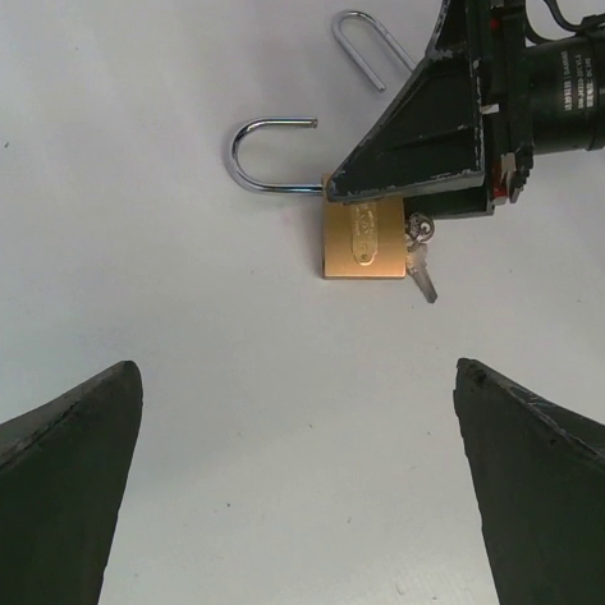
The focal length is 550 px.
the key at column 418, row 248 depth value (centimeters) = 37
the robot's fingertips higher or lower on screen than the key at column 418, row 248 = lower
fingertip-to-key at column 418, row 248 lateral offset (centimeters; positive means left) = -8
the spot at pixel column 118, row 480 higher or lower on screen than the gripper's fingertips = lower
